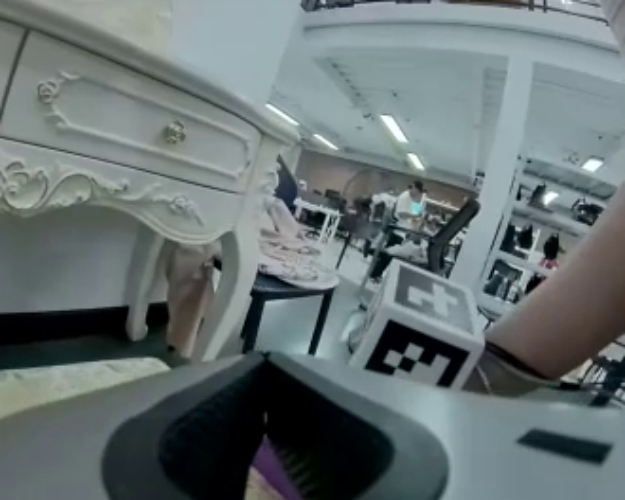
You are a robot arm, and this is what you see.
| camera depth of the spot at [213, 65] | 0.729 m |
| estimated depth of the spot at [205, 144] | 0.378 m |
| depth at the spot at [144, 137] | 0.304 m |
| the spot at [508, 216]/the spot at [277, 214] closer to camera | The spot at [277, 214] |
| the spot at [425, 285] depth from viewpoint | 0.189 m |
